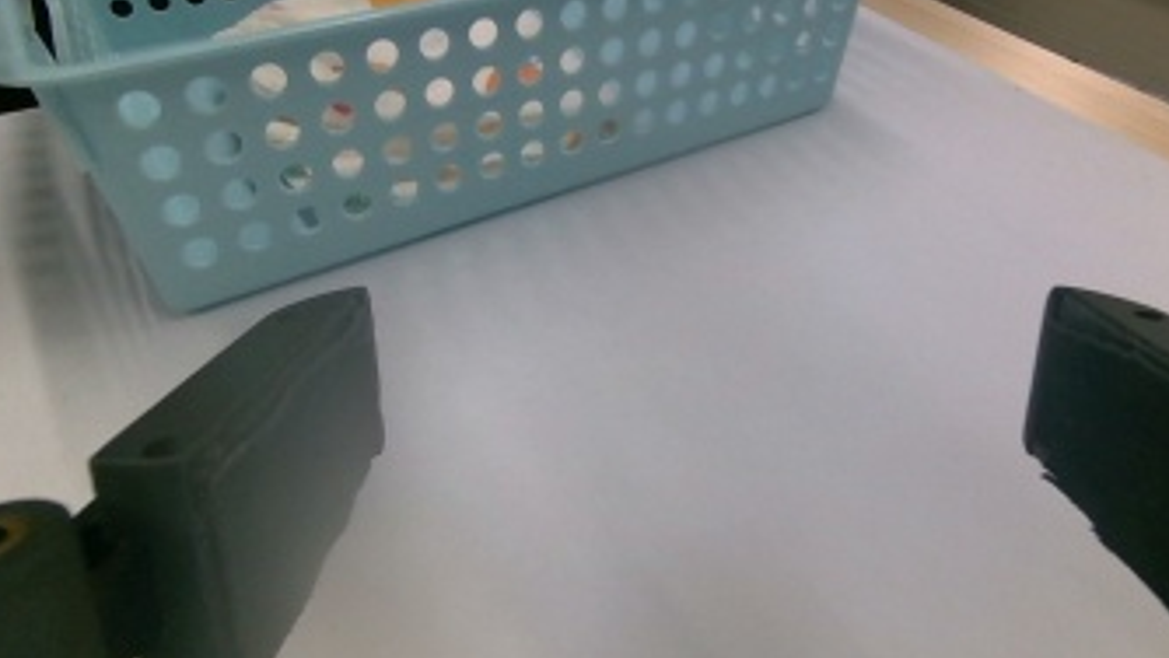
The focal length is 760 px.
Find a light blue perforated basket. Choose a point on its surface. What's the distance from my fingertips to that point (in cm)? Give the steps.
Where the fingertips would meet: pixel (696, 316), depth ≈ 11.2 cm
Light blue perforated basket: pixel (631, 12), depth ≈ 24.3 cm
Ahead = object depth − fingertip depth = 24.3 − 11.2 = 13.1 cm
Right of the fingertips ≈ -1.0 cm
Down from the fingertips ≈ -9.0 cm
Distance = √(ahead² + right² + down²) = √(13.1² + (-1.0)² + (-9.0)²) = 15.9 cm
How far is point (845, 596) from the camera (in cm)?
17.1
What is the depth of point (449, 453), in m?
0.196
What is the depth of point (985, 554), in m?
0.180
